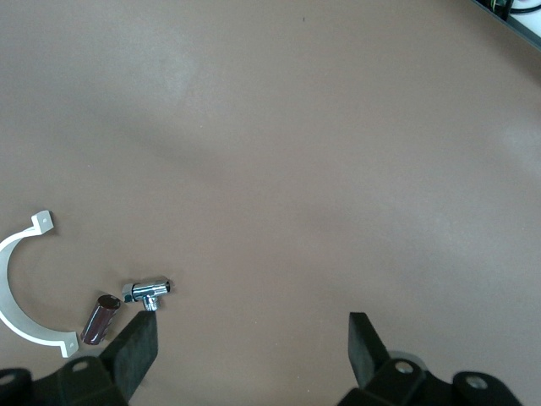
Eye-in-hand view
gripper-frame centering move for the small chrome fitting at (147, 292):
Left 15.3 centimeters / down 7.1 centimeters.
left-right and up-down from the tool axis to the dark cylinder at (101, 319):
Left 21.6 centimeters / down 10.8 centimeters.
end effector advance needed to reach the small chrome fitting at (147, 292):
25.3 centimeters.
